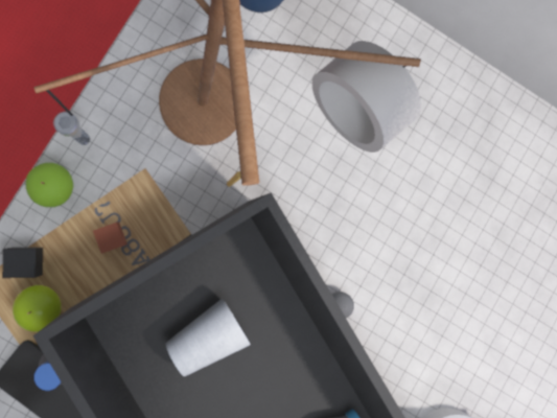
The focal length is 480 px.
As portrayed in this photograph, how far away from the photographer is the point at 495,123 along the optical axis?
789 mm

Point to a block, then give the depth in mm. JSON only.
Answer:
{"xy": [110, 237], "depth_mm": 627}

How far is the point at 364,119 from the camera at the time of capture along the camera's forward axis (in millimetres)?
517

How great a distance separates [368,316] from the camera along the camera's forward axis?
0.736m

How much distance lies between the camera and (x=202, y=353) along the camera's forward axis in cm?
61.4

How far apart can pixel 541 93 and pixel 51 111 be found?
112.8cm

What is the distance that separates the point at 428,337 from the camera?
754mm

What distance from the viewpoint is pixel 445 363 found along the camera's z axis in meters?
0.758

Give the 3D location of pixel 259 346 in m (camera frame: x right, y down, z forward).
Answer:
(-0.029, 0.201, 0.695)

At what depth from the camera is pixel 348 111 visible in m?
0.519

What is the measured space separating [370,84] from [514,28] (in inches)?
14.97

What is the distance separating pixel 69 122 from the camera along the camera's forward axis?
0.490 m

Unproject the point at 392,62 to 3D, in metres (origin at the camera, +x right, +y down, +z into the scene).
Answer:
(0.098, -0.128, 0.428)

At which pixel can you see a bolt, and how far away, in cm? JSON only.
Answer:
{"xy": [70, 128], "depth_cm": 48.3}
